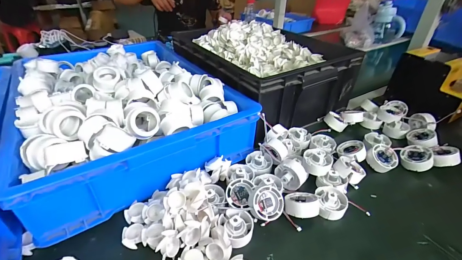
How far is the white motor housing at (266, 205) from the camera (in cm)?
40.5
